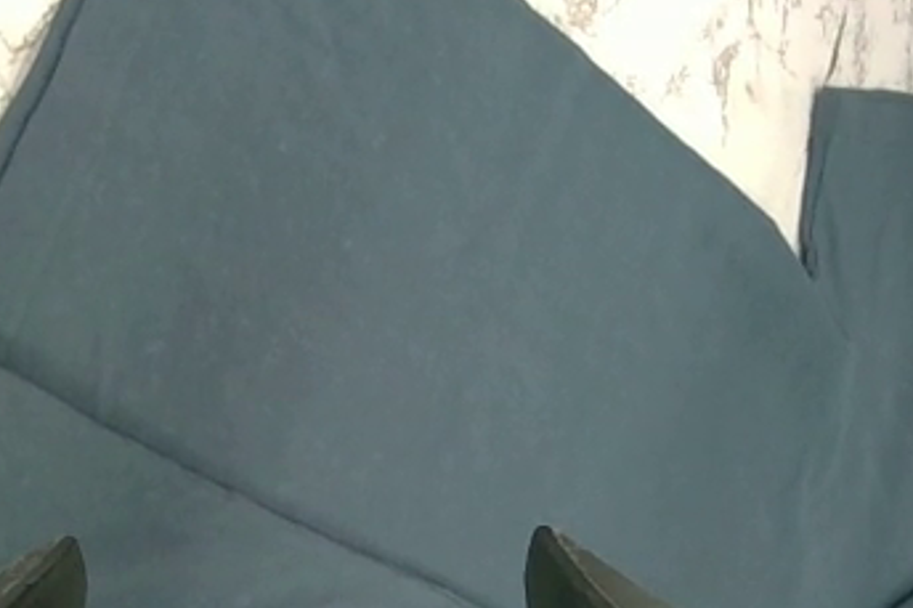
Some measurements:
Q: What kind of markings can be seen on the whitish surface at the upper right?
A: Brownish-grey streaks and blotches
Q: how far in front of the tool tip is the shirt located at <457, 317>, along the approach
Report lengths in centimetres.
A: 21.4 centimetres
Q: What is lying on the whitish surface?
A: A blue-grey piece of fabric
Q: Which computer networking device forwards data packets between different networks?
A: A router
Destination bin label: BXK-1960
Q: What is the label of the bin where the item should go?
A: The item should go in the bin labelled BXK-1960.
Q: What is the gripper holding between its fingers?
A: Nothing
